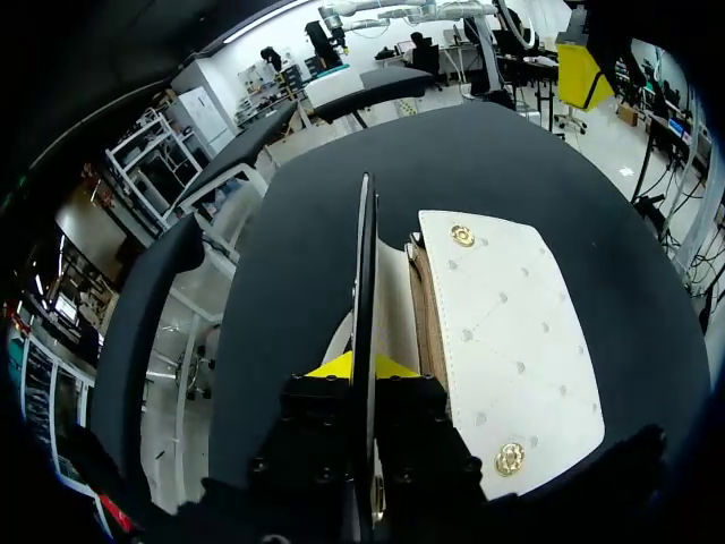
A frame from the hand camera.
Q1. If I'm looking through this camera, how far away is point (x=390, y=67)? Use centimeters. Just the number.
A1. 159

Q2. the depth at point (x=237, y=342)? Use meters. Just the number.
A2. 0.30

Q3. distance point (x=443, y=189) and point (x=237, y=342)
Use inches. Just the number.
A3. 15

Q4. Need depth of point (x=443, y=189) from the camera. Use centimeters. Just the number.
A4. 34

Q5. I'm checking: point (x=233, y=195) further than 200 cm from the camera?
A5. Yes

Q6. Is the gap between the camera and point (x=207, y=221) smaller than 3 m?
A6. Yes

